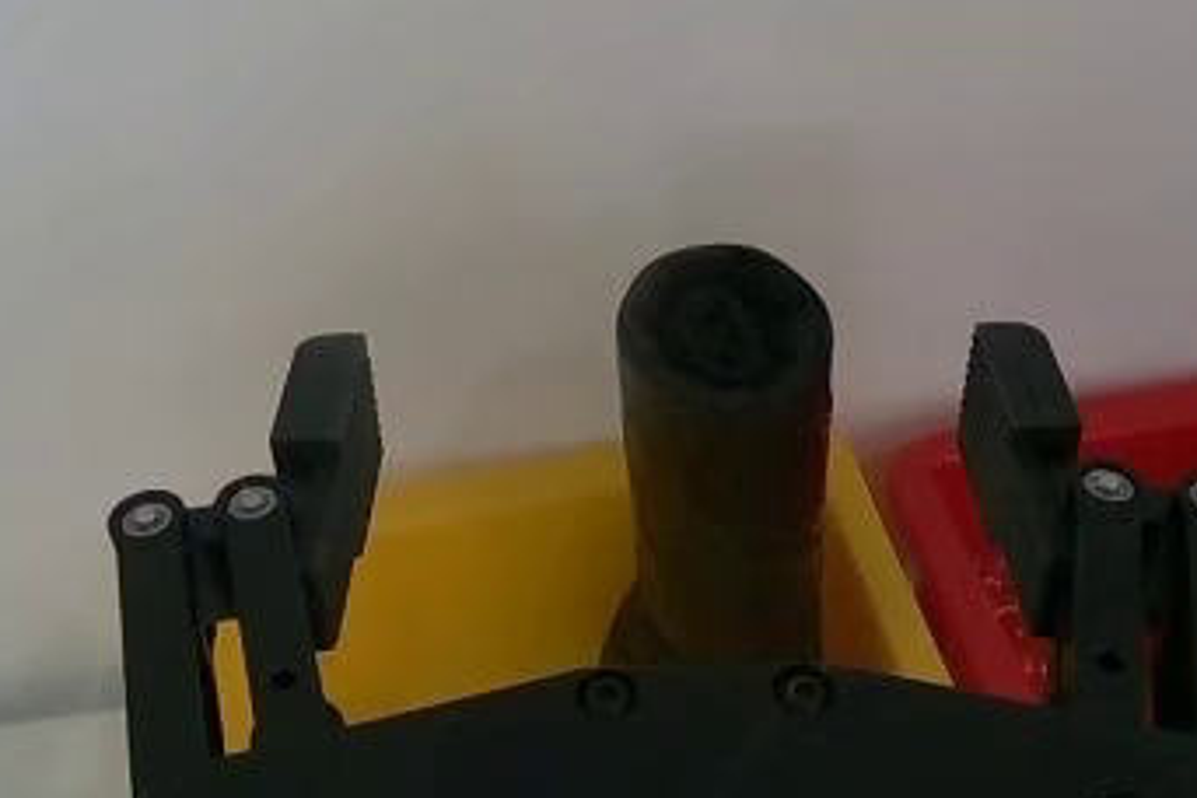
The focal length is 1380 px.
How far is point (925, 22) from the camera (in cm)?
32.5
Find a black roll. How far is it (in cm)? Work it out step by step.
Pixel: (719, 330)
Opposite edges: (627, 453), (823, 459)
Size in pixels = √((823 − 627)² + (459 − 453)²) = 196 px
Physical size ≈ 3.9 cm
Depth = focal length × physical size / size in pixels = 1380 × 3.9 / 196 = 27.5 cm
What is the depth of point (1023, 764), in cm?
10.9
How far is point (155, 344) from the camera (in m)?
0.364
